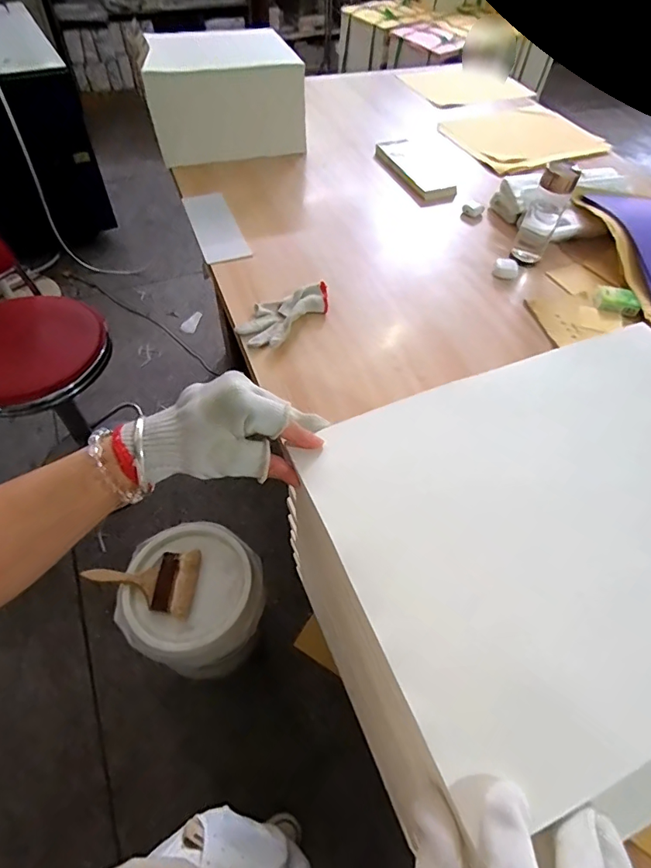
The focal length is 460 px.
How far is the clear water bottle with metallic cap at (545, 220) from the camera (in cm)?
94.3
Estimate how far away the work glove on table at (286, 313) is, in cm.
85.0
